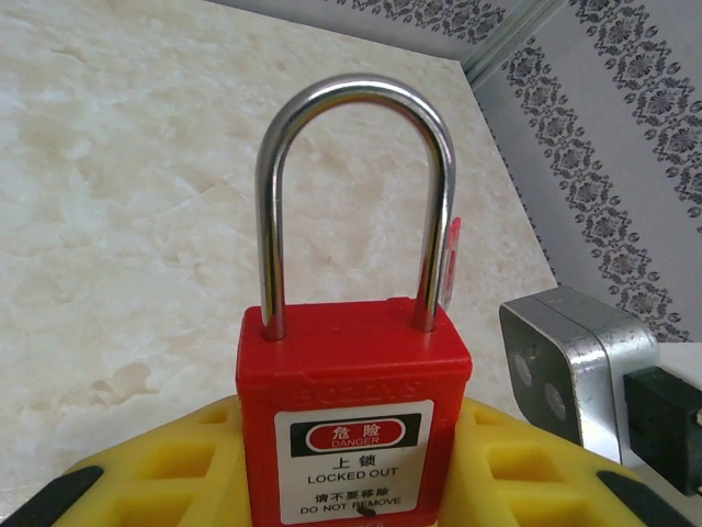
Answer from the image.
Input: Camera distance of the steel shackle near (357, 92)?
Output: Around 5.7 centimetres.
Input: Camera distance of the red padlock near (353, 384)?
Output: Around 6.8 centimetres.
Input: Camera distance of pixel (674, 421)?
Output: Around 9.0 centimetres.
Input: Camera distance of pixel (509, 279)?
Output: Around 59.2 centimetres.
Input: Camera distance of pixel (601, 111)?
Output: Around 62.6 centimetres.
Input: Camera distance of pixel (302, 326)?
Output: Around 7.6 centimetres.
